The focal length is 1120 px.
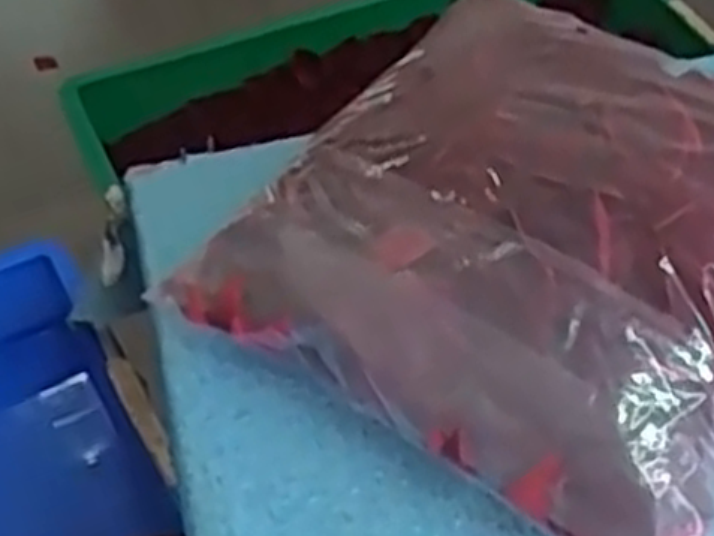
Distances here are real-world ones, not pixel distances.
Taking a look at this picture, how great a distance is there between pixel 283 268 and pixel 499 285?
0.335 ft

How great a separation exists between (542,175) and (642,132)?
0.057 metres

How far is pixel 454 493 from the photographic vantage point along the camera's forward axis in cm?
49.0

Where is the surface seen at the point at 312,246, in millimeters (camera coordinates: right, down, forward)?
(-20, -10, 508)

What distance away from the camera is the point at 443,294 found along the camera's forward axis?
1.559ft

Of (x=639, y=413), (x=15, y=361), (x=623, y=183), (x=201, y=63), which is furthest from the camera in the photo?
(x=201, y=63)

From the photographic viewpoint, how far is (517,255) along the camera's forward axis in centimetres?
47.0

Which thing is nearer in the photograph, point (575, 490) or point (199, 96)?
point (575, 490)

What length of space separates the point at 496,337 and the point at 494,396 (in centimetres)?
2.4

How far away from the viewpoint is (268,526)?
485 mm

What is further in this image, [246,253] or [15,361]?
[15,361]

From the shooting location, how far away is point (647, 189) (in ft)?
1.584

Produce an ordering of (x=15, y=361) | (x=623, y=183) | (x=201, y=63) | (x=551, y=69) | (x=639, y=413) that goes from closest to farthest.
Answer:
1. (x=639, y=413)
2. (x=623, y=183)
3. (x=551, y=69)
4. (x=15, y=361)
5. (x=201, y=63)

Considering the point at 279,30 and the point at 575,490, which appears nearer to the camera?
the point at 575,490

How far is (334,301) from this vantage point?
0.493 metres

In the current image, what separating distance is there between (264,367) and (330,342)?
0.058 metres

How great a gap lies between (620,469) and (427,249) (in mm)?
125

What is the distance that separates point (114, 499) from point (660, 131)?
0.538m

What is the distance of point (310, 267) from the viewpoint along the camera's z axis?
504 mm

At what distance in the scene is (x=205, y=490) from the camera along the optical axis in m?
0.497

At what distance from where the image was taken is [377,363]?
48.4cm

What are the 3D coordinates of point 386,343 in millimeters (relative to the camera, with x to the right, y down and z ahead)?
(13, 32, 480)

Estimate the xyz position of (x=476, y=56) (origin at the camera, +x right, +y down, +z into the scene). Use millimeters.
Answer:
(59, -104, 550)
